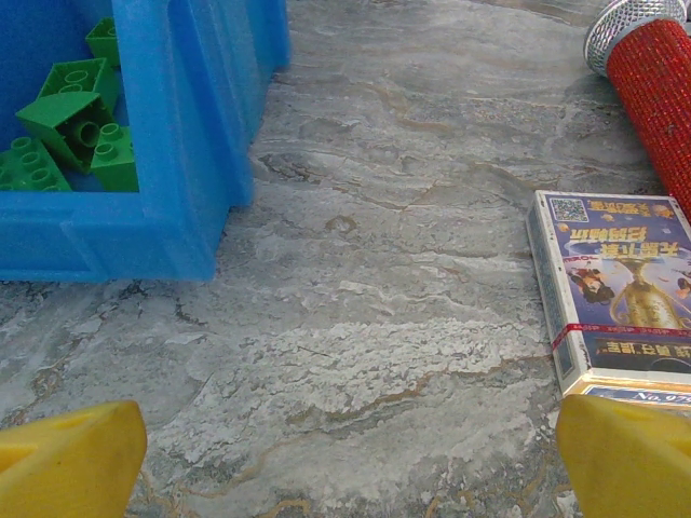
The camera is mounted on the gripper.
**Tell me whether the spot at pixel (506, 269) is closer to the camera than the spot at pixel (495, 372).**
No.

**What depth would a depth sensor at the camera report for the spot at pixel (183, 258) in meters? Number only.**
0.145

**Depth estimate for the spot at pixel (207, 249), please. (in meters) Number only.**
0.152

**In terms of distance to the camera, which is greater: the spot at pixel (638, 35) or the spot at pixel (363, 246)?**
spot at pixel (638, 35)

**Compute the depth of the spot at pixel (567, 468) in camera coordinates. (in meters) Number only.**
0.091

